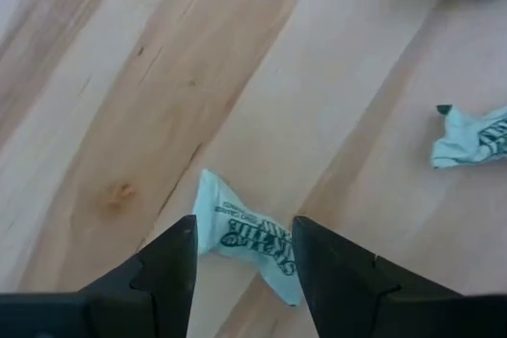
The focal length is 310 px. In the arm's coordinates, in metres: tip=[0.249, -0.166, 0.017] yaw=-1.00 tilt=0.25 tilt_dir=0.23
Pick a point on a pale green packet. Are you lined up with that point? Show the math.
Pale green packet: pixel (481, 139)
Where the gripper would land: (243, 224)
Offset right in the picture ≈ 0.086 m
Offset up in the picture ≈ 0.032 m
Picture right, in the arm's axes = (cos(yaw), sin(yaw)) = (cos(-1.00), sin(-1.00)) = (0.540, -0.841)
Picture up, in the arm's axes = (-sin(yaw), cos(yaw)) = (0.841, 0.540)
Move = offset right * picture right + offset up * picture up = 0.086 * (0.540, -0.841) + 0.032 * (0.841, 0.540) = (0.073, -0.055) m
Target = tip + move = (0.249, -0.166) + (0.073, -0.055) = (0.322, -0.221) m
Distance to move = sqrt(0.073^2 + (-0.055)^2) = 0.091 m
Lined up (within 0.02 m)? 0.091 >= 0.02, so no
